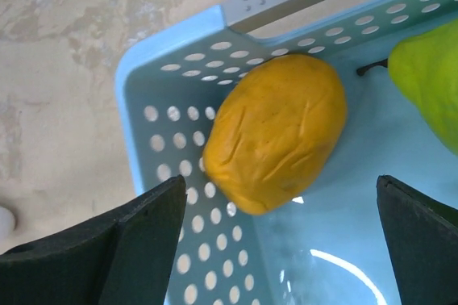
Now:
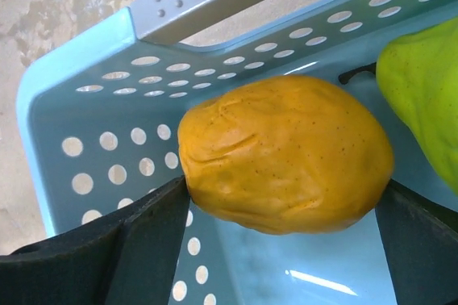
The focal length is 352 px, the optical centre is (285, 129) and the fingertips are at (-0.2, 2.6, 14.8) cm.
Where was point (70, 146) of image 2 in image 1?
[149, 113]
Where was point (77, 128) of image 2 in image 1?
[153, 100]
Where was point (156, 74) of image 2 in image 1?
[221, 59]
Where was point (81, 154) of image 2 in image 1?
[156, 120]
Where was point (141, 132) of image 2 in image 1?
[195, 111]
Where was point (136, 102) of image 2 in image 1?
[195, 85]
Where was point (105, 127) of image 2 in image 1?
[172, 102]
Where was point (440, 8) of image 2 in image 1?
[436, 19]
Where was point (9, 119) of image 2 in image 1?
[56, 108]
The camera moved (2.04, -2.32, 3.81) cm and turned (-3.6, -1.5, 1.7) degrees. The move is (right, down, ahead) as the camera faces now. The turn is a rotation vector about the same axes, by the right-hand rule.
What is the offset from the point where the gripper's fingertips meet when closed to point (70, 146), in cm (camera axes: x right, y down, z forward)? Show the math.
Same point in image 1: (149, 113)
Lens distortion: small
Without the rotation = (149, 113) rotated by (3.6, 1.5, -1.7) degrees = (158, 95)
Shift in x = 158 - 70 = 88 px
Pixels from centre = 158 - 285 = -127 px
Depth = (focal length · move right - pixels from centre · move ahead) / shift = (352 · 2.04 - (-127) · 3.81) / 88 = (718.08 - (-483.87)) / 88 = 1201.95 / 88 = 13.7 cm
Right of the camera = (x - centre x) · depth / focal length = (70 - 285) · 13.7 / 352 = -8.4 cm
Down from the camera = (y - centre y) · depth / focal length = (146 - 129) · 13.7 / 352 = 0.7 cm
Offset = (right, down, depth) - fingertips = (-8.4, 0.7, 13.7) - (-0.2, 2.6, 14.8) = (-8.2, -1.9, -1.1) cm
Would closing now pinch that exact spot? no
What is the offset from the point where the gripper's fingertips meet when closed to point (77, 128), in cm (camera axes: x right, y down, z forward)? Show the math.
Same point in image 1: (153, 100)
Lens distortion: small
Without the rotation = (153, 100) rotated by (3.6, 1.5, -1.7) degrees = (161, 82)
Shift in x = 161 - 77 = 84 px
Pixels from centre = 161 - 285 = -124 px
Depth = (focal length · move right - pixels from centre · move ahead) / shift = (352 · 2.04 - (-124) · 3.81) / 84 = (718.08 - (-472.44)) / 84 = 1190.52 / 84 = 14.2 cm
Right of the camera = (x - centre x) · depth / focal length = (77 - 285) · 14.2 / 352 = -8.4 cm
Down from the camera = (y - centre y) · depth / focal length = (128 - 129) · 14.2 / 352 = 0.0 cm
Offset = (right, down, depth) - fingertips = (-8.4, 0.0, 14.2) - (-0.2, 2.6, 14.8) = (-8.2, -2.6, -0.6) cm
Would closing now pinch that exact spot? no
